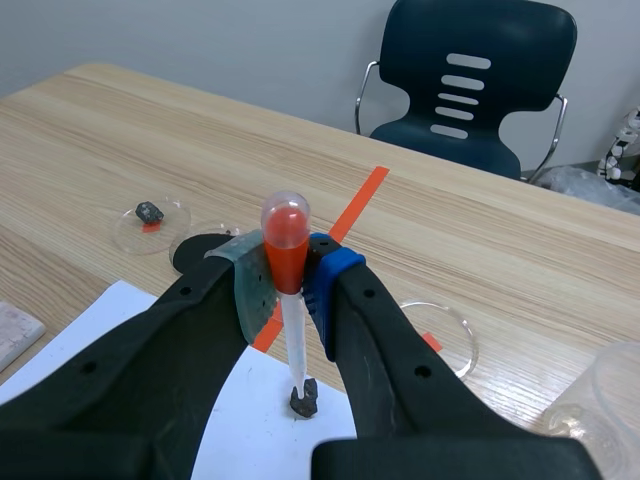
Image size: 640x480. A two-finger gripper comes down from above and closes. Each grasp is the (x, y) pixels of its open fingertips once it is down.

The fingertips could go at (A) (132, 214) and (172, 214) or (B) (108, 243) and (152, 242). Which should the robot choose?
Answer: A

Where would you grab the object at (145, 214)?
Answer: [[142, 235], [158, 203]]

